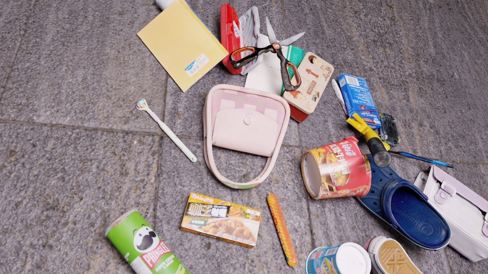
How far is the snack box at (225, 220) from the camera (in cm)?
70.7
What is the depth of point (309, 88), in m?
0.855
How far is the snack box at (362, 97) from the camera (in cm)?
94.7
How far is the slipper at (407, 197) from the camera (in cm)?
75.9
